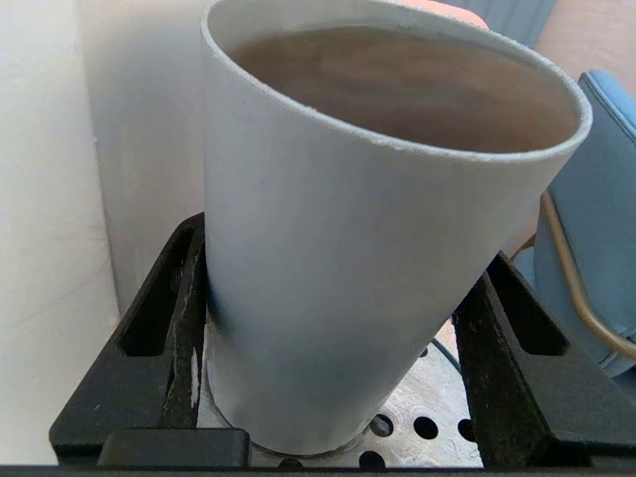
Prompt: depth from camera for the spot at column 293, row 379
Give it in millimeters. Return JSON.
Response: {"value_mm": 92}

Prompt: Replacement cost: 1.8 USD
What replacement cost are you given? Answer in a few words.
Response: 1.8 USD

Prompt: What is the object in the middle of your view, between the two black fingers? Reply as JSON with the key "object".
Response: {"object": "cup"}

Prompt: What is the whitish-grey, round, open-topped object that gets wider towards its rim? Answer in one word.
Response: Cup

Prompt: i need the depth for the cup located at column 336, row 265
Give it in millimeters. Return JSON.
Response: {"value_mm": 66}

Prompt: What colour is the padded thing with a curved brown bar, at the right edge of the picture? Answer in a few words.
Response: Muted blue

